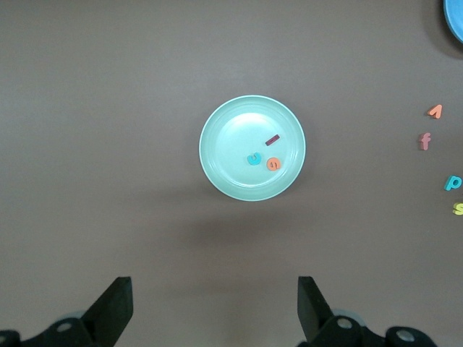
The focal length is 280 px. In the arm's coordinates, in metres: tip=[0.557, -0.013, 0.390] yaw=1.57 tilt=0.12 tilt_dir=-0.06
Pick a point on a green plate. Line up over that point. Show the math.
Green plate: pixel (231, 167)
Spot straight below the gripper: (229, 167)
Error right in the picture: about 0.004 m
Error up in the picture: about 0.000 m
Picture right, in the arm's axes = (cos(yaw), sin(yaw)) = (cos(1.57), sin(1.57)) = (0.001, 1.000)
Picture up, in the arm's axes = (-sin(yaw), cos(yaw)) = (-1.000, 0.001)
Move = error right * picture right + error up * picture up = 0.004 * (0.001, 1.000) + 0.000 * (-1.000, 0.001) = (0.000, 0.004) m
Goal = tip + move = (0.557, -0.013) + (0.000, 0.004) = (0.557, -0.009) m
Distance to move = sqrt(0.000^2 + 0.004^2) = 0.004 m
Lined up before moving (within 0.02 m)? 0.004 < 0.02, so yes
